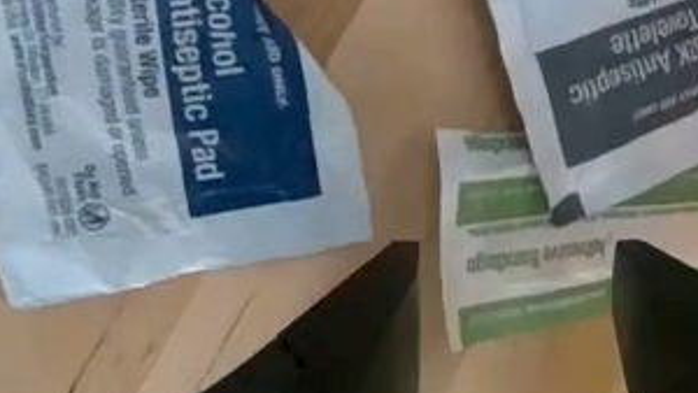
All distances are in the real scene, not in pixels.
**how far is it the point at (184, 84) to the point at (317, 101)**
roughly 0.7 inches

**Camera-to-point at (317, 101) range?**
roughly 4.2 inches

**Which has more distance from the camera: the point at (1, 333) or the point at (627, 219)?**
the point at (627, 219)

